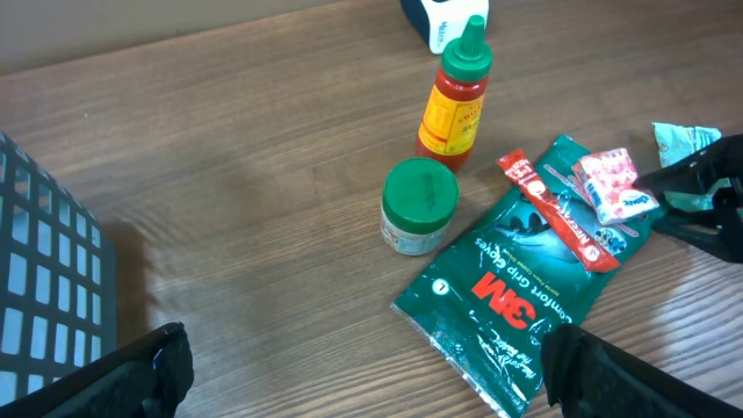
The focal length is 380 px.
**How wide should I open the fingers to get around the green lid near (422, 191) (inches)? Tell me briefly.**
About 2.5 inches.

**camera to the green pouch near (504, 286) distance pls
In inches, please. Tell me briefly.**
Maybe 14.1 inches.

